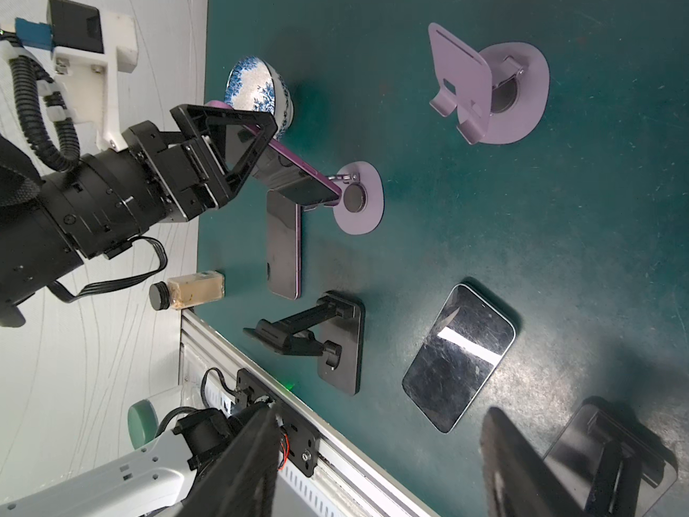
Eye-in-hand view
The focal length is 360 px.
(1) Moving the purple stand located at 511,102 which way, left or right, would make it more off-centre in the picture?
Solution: right
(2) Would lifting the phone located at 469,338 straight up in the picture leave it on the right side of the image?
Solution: yes
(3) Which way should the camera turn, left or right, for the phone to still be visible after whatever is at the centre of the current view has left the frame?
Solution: right
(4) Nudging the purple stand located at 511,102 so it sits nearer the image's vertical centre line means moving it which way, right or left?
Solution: left
